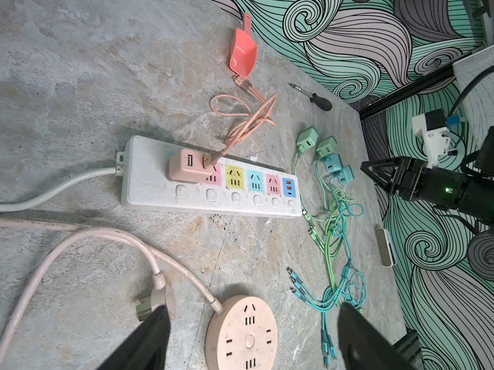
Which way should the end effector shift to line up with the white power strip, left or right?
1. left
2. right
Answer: 1
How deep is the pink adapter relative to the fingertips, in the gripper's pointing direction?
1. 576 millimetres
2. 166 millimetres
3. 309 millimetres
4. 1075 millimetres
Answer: 2
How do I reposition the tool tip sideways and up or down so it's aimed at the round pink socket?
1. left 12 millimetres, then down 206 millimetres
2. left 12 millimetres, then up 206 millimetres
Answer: 1
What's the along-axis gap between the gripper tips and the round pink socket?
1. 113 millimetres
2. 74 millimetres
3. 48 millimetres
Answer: 1
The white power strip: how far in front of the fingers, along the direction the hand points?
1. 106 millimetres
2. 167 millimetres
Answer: 2
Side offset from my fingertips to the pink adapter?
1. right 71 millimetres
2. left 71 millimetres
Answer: 2
